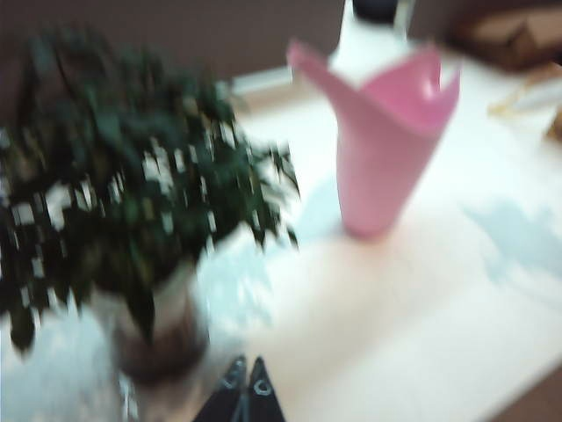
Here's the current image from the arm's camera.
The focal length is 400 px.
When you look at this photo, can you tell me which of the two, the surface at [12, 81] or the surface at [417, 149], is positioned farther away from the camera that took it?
surface at [12, 81]

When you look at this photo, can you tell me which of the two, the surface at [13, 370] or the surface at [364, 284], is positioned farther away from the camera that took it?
surface at [364, 284]

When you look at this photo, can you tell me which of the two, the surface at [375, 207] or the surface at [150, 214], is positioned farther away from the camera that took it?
surface at [375, 207]

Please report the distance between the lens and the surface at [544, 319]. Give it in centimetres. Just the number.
49.4

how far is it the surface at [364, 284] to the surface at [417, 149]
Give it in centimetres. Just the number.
18.7

